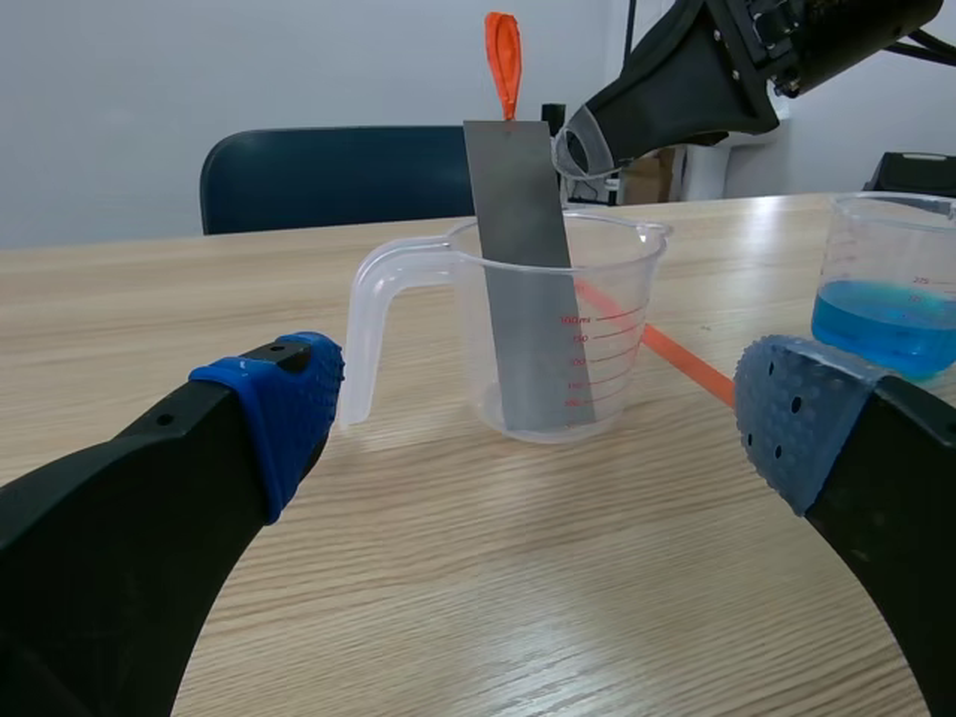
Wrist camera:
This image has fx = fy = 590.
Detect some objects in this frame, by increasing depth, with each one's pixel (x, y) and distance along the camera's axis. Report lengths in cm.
1. clear plastic measuring cup: [550, 353], 22.9 cm
2. gray metal strip: [516, 196], 28.1 cm
3. orange strap: [502, 33], 29.3 cm
4. clear plastic measuring cup: [886, 296], 30.6 cm
5. blue liquid: [911, 332], 30.6 cm
6. orange strap: [720, 386], 31.8 cm
7. dark blue chair: [257, 179], 68.5 cm
8. cardboard box: [649, 179], 257.5 cm

